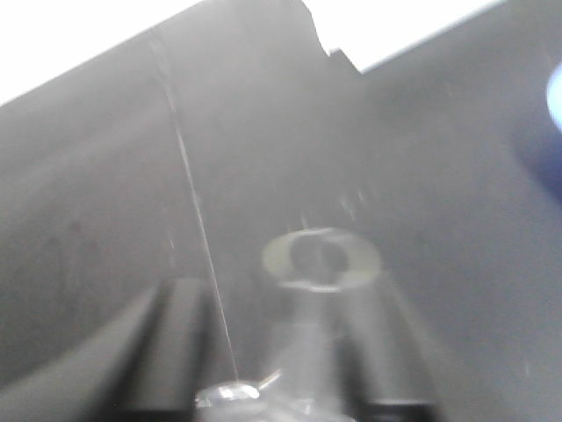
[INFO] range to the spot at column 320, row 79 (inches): 15.0
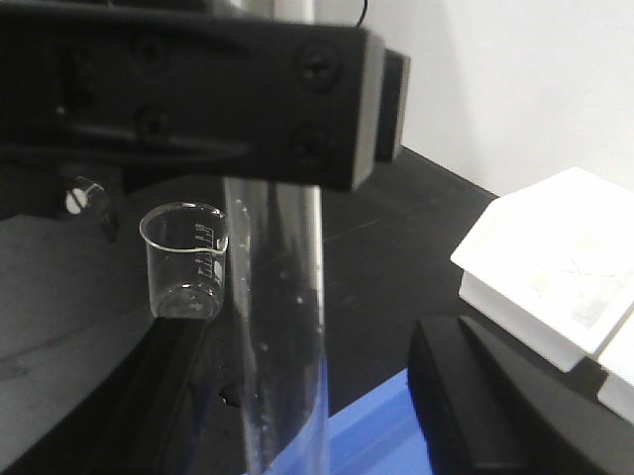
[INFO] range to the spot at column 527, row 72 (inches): 27.2
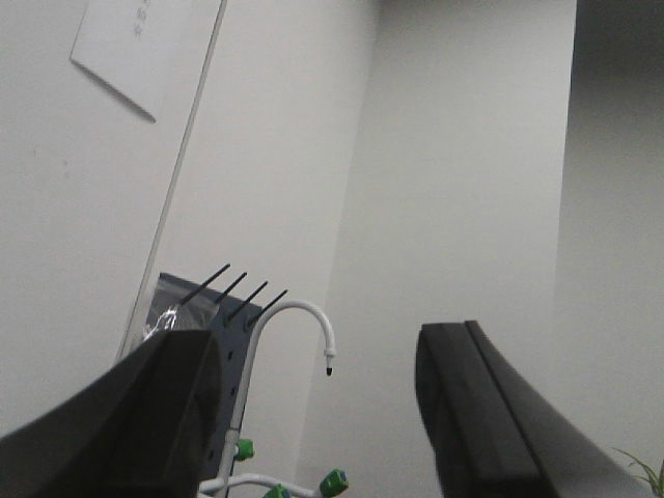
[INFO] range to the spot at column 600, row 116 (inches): 99.6
